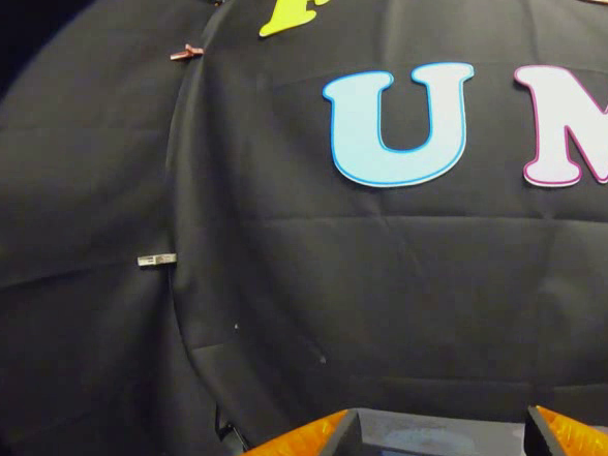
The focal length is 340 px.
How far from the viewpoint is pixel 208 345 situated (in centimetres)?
91.5

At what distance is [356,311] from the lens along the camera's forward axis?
68.8 centimetres

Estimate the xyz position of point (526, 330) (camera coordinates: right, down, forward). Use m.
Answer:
(0.415, 0.222, 0.512)

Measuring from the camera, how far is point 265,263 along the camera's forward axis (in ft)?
2.627

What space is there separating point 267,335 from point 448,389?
0.464 meters

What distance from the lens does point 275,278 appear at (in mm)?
787

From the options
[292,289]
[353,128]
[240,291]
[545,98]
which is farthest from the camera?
[240,291]

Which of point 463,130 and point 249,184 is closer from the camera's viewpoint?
point 463,130

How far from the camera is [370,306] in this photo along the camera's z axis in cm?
67.2

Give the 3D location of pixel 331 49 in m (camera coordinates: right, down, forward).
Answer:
(0.010, -0.506, 0.737)

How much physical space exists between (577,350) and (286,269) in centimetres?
65.7

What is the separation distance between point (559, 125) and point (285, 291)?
0.707 m

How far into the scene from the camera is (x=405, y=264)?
63.5 cm

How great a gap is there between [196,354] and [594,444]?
1005 millimetres

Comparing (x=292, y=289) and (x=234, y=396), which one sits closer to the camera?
(x=292, y=289)

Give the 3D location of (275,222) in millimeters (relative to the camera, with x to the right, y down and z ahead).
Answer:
(-66, -15, 781)

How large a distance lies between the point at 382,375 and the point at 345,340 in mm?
121

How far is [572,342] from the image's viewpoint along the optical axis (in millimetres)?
461

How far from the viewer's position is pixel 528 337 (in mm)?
509

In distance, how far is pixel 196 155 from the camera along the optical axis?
92.7 centimetres

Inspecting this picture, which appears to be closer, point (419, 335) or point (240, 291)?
point (419, 335)

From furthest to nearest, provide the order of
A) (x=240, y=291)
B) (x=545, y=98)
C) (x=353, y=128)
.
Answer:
1. (x=240, y=291)
2. (x=353, y=128)
3. (x=545, y=98)

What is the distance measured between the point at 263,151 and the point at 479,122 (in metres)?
0.487
